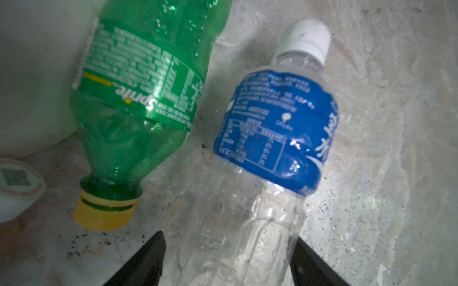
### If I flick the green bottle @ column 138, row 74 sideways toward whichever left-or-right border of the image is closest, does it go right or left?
left

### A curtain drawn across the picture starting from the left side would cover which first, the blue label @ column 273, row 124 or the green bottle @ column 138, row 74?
the green bottle

